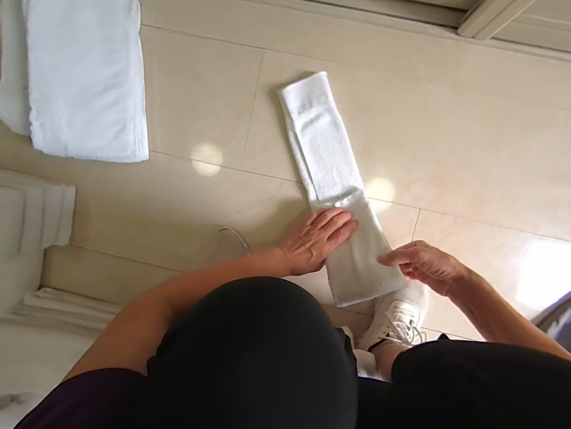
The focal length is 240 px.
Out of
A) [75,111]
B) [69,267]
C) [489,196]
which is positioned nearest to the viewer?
[75,111]

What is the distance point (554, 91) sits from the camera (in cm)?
47.6

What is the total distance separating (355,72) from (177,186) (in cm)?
46.1

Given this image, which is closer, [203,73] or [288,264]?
[288,264]

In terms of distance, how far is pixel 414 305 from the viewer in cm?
50.5

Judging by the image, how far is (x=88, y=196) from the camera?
0.581 meters

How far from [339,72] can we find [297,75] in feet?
0.292

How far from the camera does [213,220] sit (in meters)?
0.553

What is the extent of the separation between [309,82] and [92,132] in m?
0.445

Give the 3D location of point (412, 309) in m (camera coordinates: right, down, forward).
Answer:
(0.264, 0.197, 0.503)

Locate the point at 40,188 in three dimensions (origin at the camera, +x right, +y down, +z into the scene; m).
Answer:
(-0.509, -0.053, 0.504)

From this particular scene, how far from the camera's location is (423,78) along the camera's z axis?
50.7cm

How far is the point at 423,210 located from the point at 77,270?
81.4 centimetres

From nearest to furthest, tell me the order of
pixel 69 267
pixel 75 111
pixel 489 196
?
pixel 75 111
pixel 489 196
pixel 69 267

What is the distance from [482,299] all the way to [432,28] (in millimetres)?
528

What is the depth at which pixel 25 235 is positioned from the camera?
495mm

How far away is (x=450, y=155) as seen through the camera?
514 millimetres

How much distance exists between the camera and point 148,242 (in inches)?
22.88

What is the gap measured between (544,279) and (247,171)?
0.746 m

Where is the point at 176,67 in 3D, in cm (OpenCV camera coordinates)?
(-24.0, -32.5, 53.6)

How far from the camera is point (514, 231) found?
1.723ft

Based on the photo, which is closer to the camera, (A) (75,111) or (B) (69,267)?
(A) (75,111)

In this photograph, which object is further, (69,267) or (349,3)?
(69,267)
